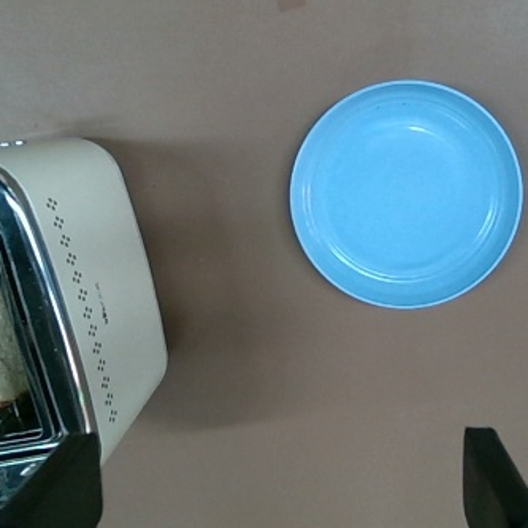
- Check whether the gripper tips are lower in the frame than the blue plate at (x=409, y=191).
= yes
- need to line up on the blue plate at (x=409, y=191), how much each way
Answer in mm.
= right by 84, then up by 47
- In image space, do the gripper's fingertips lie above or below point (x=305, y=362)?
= below
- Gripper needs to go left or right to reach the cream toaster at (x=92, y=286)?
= left
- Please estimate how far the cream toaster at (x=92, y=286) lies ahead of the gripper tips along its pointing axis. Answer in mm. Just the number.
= 275
